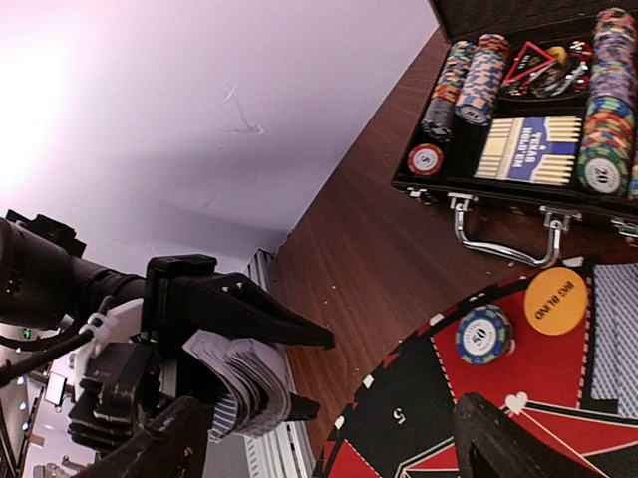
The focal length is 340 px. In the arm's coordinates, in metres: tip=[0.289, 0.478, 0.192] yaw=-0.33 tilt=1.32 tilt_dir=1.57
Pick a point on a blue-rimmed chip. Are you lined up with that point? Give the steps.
Blue-rimmed chip: pixel (483, 333)
Spot straight below the gripper: (532, 426)
Error right in the picture ≈ -0.007 m
Error up in the picture ≈ 0.070 m
Picture right, in the arm's axes = (cos(yaw), sin(yaw)) = (cos(-0.33), sin(-0.33)) = (0.946, -0.324)
Picture up, in the arm's axes = (-sin(yaw), cos(yaw)) = (0.324, 0.946)
Move = error right · picture right + error up · picture up = -0.007 · (0.946, -0.324) + 0.070 · (0.324, 0.946) = (0.016, 0.068) m
Goal = tip + move = (0.289, 0.478) + (0.016, 0.068) = (0.305, 0.546) m
Length of the move = √(0.016² + 0.068²) = 0.070 m
Lined up (within 0.02 m)? 0.070 ≥ 0.02, so no
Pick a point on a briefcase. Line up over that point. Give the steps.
Briefcase: pixel (473, 169)
Spot straight below the gripper: (532, 426)
Error right in the picture ≈ 0.036 m, ignoring height (the point only appears left of the landing spot because of the viewpoint)
Error up in the picture ≈ 0.210 m
Picture right, in the arm's axes = (cos(yaw), sin(yaw)) = (cos(-0.33), sin(-0.33)) = (0.946, -0.324)
Picture up, in the arm's axes = (-sin(yaw), cos(yaw)) = (0.324, 0.946)
Move = error right · picture right + error up · picture up = 0.036 · (0.946, -0.324) + 0.210 · (0.324, 0.946) = (0.102, 0.187) m
Goal = tip + move = (0.289, 0.478) + (0.102, 0.187) = (0.391, 0.665) m
Length of the move = √(0.102² + 0.187²) = 0.213 m
Lined up already (within 0.02 m)? 0.213 ≥ 0.02, so no
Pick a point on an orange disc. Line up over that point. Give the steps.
Orange disc: pixel (556, 298)
Spot straight below the gripper: (532, 426)
Error right in the picture ≈ 0.047 m
Error up in the picture ≈ 0.075 m
Picture right, in the arm's axes = (cos(yaw), sin(yaw)) = (cos(-0.33), sin(-0.33)) = (0.946, -0.324)
Picture up, in the arm's axes = (-sin(yaw), cos(yaw)) = (0.324, 0.946)
Move = error right · picture right + error up · picture up = 0.047 · (0.946, -0.324) + 0.075 · (0.324, 0.946) = (0.069, 0.056) m
Goal = tip + move = (0.289, 0.478) + (0.069, 0.056) = (0.358, 0.534) m
Length of the move = √(0.069² + 0.056²) = 0.089 m
Lined up already (within 0.02 m)? 0.089 ≥ 0.02, so no
